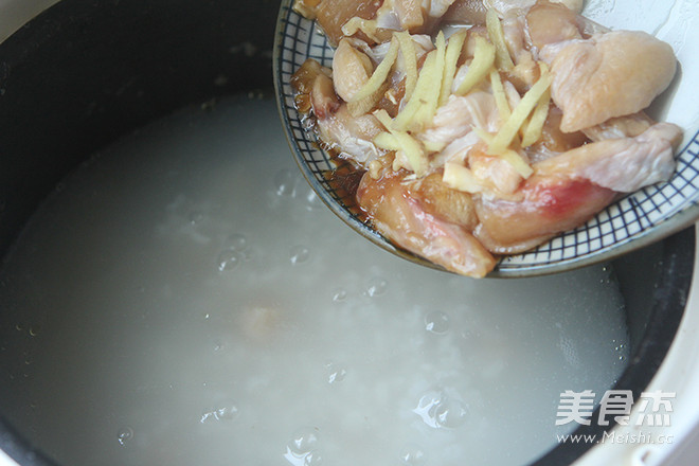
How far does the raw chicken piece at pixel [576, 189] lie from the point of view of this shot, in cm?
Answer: 33.1 centimeters.
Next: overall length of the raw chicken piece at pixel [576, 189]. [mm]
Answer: 75 millimeters.
